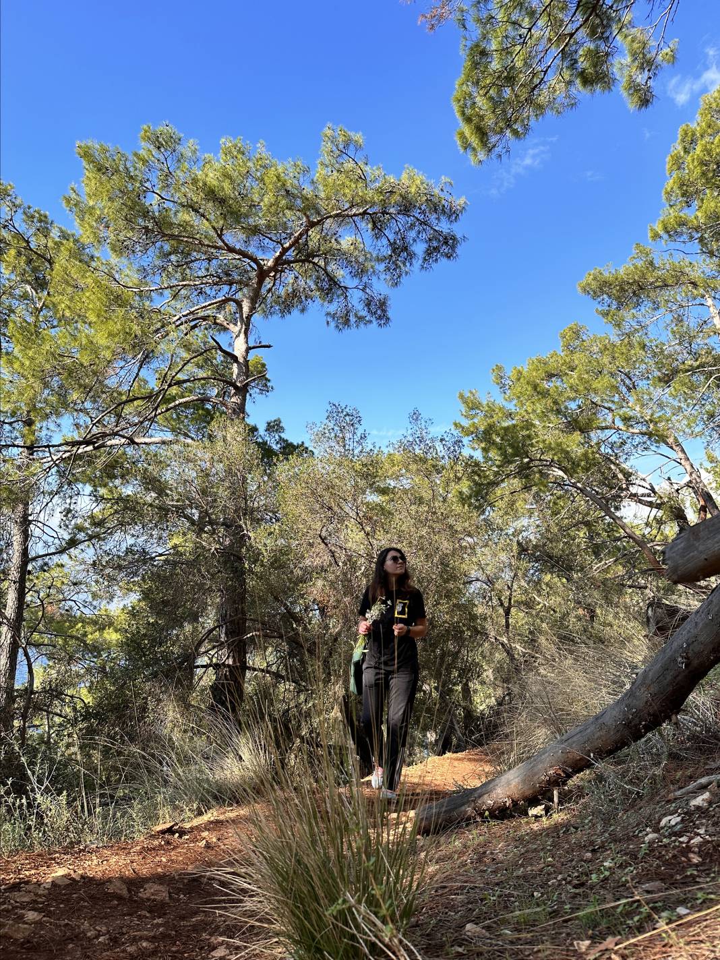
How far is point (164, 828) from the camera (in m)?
3.564
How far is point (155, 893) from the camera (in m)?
2.463
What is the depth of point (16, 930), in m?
1.935
